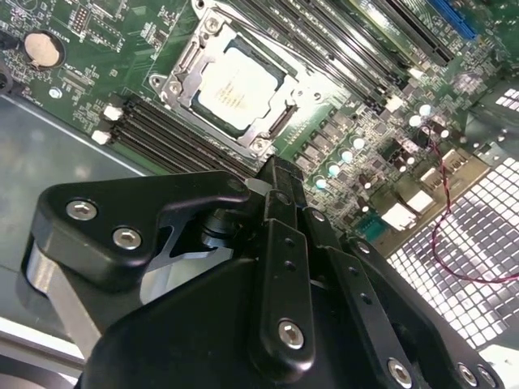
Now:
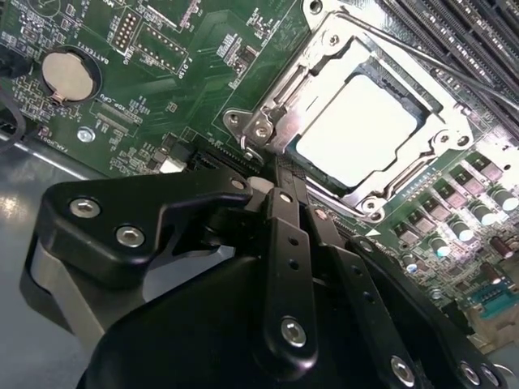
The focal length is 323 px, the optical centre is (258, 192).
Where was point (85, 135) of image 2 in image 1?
[54, 93]
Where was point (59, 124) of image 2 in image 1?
[37, 85]
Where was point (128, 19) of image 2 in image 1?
[81, 12]
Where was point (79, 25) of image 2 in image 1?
[50, 16]
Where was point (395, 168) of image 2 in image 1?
[270, 115]
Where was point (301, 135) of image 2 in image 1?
[200, 90]
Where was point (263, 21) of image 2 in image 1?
[169, 14]
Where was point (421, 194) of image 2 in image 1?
[298, 138]
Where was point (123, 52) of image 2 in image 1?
[79, 34]
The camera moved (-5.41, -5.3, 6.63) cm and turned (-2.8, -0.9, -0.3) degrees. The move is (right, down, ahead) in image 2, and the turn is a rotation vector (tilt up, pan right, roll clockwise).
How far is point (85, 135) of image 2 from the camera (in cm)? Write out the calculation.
In image 1: (54, 93)
Lens distortion: small
With the camera's turn undone = (54, 93) rotated by (2.8, 0.9, 0.3) degrees = (58, 75)
Parallax in y = 75 - 135 = -60 px
Pixels from centre = 75 - 192 = -117 px
Depth = (focal length · move down - pixels from centre · move ahead) / parallax = (323 · (-5.3) - (-117) · 6.63) / (-60) = (-1711.9 - (-775.71)) / (-60) = -936.19 / (-60) = 15.6 cm
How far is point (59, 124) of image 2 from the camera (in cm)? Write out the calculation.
In image 1: (37, 85)
Lens distortion: small
With the camera's turn undone = (37, 85) rotated by (2.8, 0.9, 0.3) degrees = (41, 67)
Parallax in y = 67 - 124 = -57 px
Pixels from centre = 67 - 192 = -125 px
Depth = (focal length · move down - pixels from centre · move ahead) / parallax = (323 · (-5.3) - (-125) · 6.63) / (-57) = (-1711.9 - (-828.75)) / (-57) = -883.15 / (-57) = 15.5 cm
